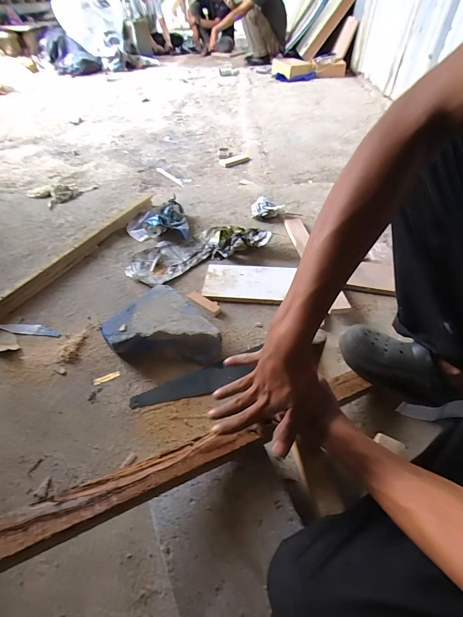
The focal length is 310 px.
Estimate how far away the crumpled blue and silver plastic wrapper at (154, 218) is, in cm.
109.1
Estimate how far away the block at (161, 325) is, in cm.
75.9
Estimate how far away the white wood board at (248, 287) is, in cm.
89.5
